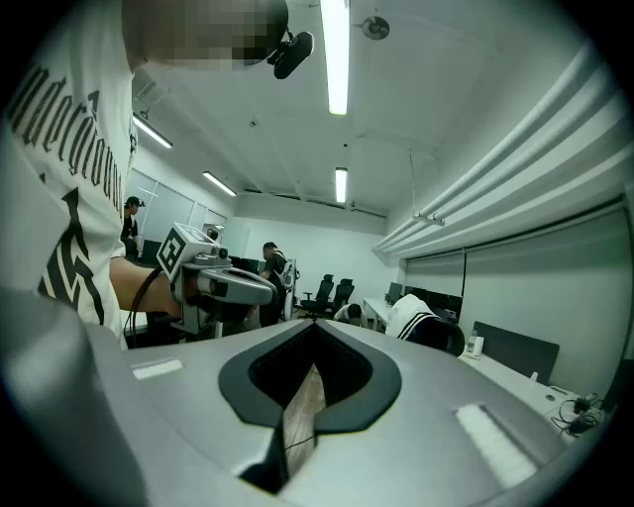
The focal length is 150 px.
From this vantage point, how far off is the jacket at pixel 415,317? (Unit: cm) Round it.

50 cm

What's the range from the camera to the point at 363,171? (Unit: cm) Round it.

288 cm

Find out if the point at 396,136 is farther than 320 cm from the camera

no

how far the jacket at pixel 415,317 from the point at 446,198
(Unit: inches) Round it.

45 in

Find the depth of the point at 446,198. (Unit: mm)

1018 mm

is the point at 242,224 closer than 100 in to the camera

no

